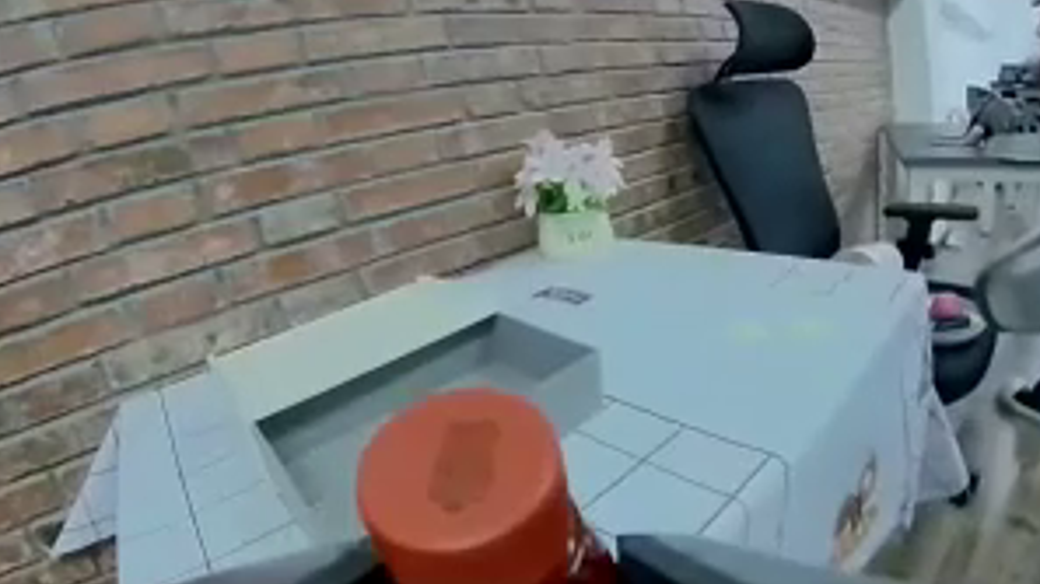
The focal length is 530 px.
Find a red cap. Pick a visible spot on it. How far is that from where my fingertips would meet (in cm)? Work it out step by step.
Where the fingertips would meet: at (527, 523), depth ≈ 11.0 cm
Red cap: at (463, 491), depth ≈ 6.5 cm
Ahead = object depth - fingertip depth = 6.5 - 11.0 = -4.5 cm
Right of the fingertips ≈ -1.1 cm
Down from the fingertips ≈ -2.6 cm
Total distance = sqrt(ahead^2 + right^2 + down^2) = sqrt((-4.5)^2 + (-1.1)^2 + (-2.6)^2) = 5.3 cm
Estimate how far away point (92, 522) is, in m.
0.56
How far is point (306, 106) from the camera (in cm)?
68.8
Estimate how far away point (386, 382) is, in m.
0.44
